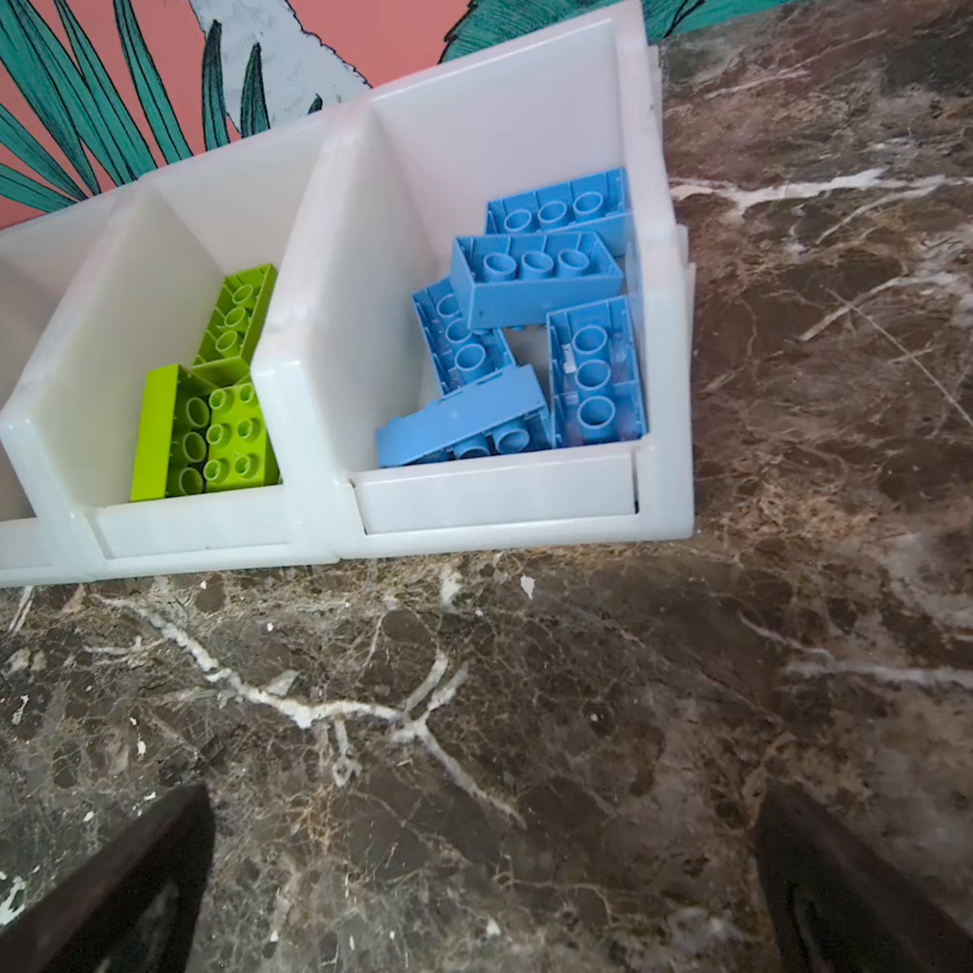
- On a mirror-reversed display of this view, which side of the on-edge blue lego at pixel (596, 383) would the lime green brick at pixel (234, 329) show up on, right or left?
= right
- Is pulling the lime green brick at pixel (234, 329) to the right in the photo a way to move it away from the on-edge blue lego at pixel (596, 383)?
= no
